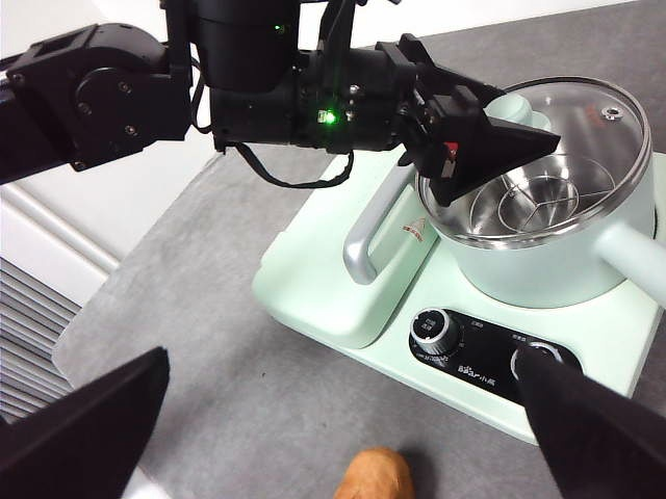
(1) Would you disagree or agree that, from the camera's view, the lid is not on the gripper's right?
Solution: Disagree.
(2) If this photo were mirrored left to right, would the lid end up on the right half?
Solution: No.
